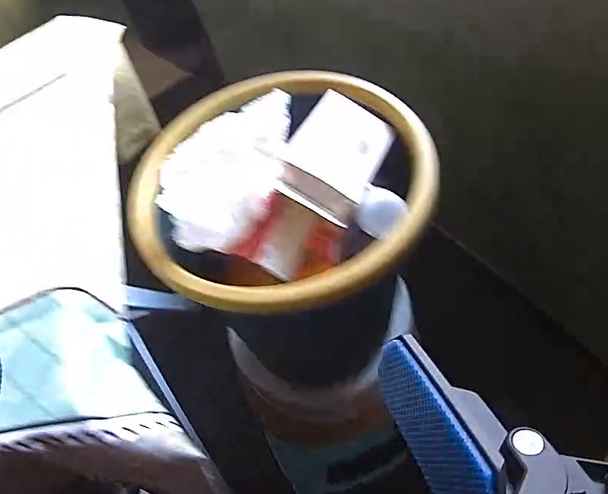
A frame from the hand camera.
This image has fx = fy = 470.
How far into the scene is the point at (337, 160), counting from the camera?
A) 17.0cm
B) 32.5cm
B
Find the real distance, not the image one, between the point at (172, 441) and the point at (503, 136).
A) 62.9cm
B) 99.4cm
A
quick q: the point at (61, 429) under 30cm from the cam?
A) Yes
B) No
A
